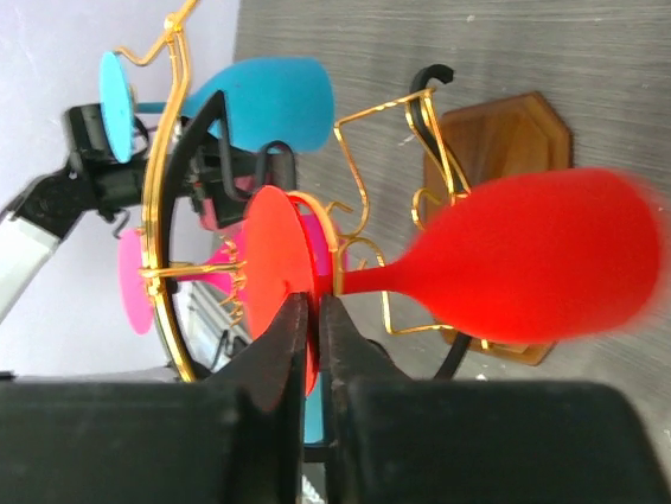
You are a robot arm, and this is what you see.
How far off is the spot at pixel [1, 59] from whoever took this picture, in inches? about 24.9 in
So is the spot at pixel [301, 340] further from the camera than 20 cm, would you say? nope
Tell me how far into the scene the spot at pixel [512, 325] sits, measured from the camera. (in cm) about 16.5 cm
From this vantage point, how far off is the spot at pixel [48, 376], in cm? about 85.8 cm
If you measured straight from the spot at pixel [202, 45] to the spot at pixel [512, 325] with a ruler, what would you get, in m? about 0.784 m
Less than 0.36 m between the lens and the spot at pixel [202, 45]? nope
